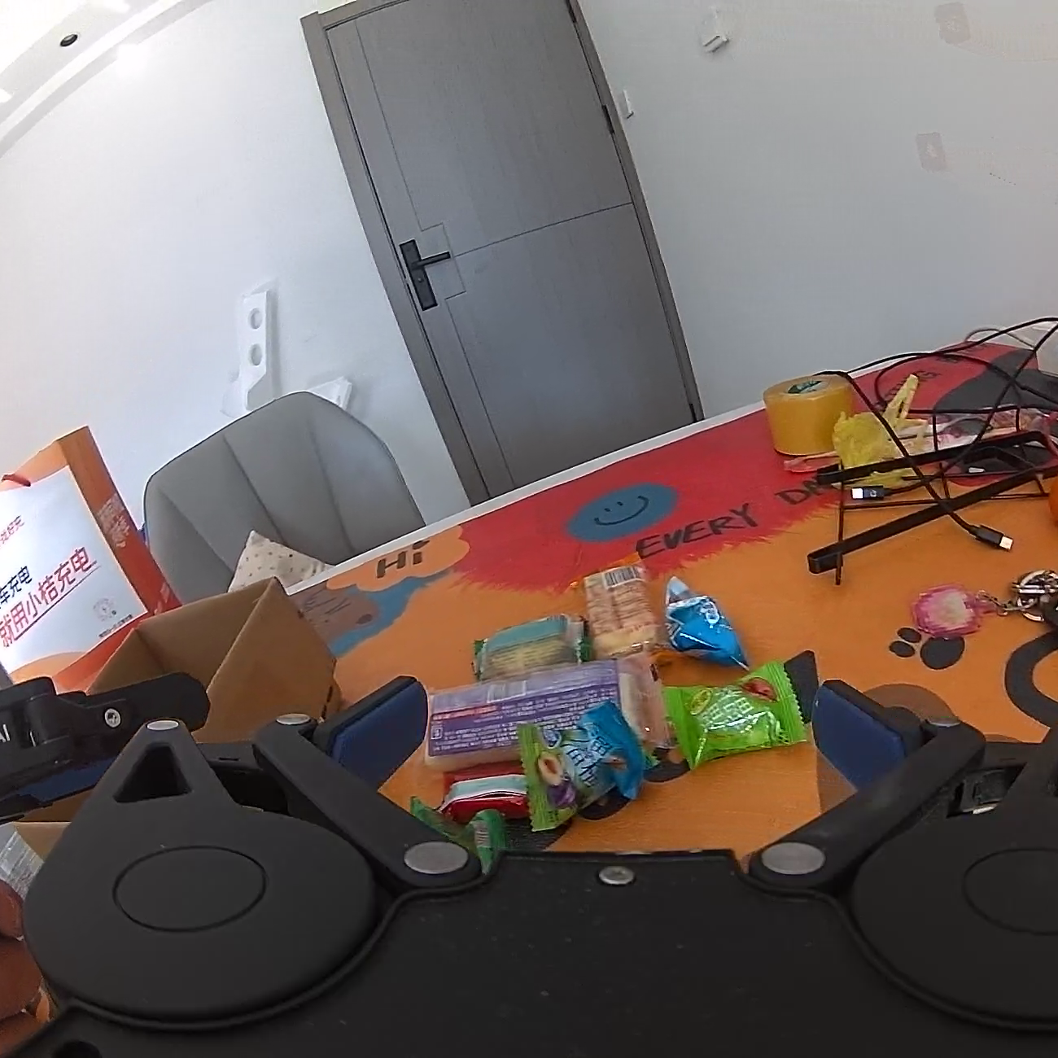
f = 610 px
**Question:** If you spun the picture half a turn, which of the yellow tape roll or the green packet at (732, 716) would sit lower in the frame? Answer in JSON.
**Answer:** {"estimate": "the yellow tape roll"}

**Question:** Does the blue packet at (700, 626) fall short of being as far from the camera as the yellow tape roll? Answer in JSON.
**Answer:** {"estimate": "yes"}

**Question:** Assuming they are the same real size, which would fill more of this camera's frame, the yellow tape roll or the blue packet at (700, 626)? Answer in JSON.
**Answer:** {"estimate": "the blue packet"}

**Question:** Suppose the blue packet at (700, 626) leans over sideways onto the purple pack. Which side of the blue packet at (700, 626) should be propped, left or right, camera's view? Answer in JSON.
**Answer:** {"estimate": "left"}

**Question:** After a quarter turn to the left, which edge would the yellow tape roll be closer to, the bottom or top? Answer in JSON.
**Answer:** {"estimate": "top"}

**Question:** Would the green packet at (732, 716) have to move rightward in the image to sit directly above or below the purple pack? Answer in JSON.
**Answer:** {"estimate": "no"}

